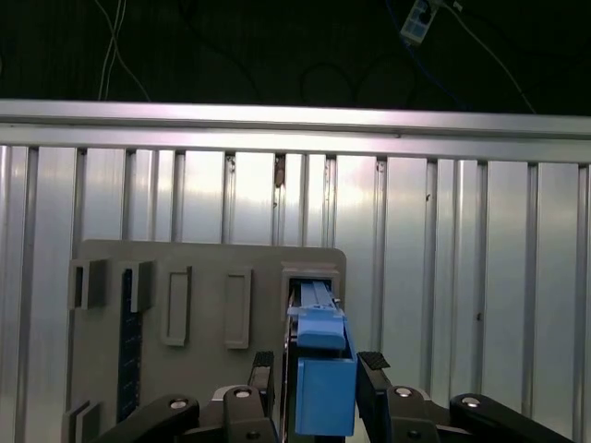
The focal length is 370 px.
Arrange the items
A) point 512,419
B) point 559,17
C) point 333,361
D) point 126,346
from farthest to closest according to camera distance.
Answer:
point 559,17 > point 126,346 > point 333,361 > point 512,419

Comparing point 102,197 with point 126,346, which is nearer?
point 126,346

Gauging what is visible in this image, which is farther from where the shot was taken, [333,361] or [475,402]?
[333,361]

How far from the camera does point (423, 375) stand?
0.287 meters

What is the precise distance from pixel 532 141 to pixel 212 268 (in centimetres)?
26.9

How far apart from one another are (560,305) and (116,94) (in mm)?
1254

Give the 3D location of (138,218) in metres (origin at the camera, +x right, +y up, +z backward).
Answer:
(-0.124, 0.006, -0.291)

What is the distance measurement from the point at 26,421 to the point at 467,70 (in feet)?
4.245

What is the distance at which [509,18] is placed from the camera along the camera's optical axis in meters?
1.125

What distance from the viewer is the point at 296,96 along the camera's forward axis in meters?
1.137

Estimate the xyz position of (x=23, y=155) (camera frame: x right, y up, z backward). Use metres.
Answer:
(-0.218, 0.057, -0.293)

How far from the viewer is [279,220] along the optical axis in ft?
0.957

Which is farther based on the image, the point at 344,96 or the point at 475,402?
the point at 344,96

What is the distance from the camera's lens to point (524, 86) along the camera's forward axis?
1.127m

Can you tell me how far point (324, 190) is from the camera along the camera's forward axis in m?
0.292

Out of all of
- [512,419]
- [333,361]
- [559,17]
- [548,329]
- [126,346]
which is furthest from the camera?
[559,17]

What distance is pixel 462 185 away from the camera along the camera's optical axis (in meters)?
0.289

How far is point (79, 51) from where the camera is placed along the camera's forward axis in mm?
1158

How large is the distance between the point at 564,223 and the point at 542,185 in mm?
35

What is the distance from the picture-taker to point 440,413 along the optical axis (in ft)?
0.355

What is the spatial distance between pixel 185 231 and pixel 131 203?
5.0cm

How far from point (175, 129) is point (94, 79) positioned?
1087mm

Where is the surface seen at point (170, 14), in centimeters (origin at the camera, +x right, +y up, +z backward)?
(-39.0, 67.1, -115.1)
